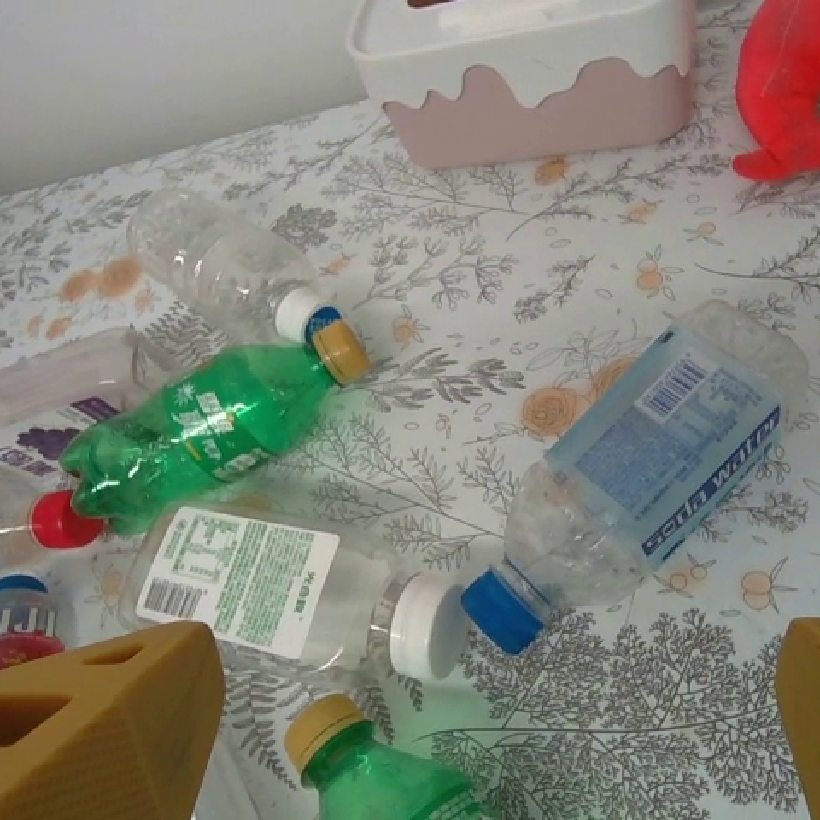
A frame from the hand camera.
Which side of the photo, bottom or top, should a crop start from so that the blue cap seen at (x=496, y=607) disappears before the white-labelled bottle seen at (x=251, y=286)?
bottom

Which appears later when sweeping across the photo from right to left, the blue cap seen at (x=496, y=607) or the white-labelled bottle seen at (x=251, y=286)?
the white-labelled bottle

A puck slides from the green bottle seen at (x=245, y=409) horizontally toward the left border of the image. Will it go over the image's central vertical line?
no

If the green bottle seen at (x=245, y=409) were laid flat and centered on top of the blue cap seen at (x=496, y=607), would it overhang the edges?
yes

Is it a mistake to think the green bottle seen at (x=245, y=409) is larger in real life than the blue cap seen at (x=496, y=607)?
no

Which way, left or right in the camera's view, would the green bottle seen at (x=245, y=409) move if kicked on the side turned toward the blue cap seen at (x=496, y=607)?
left

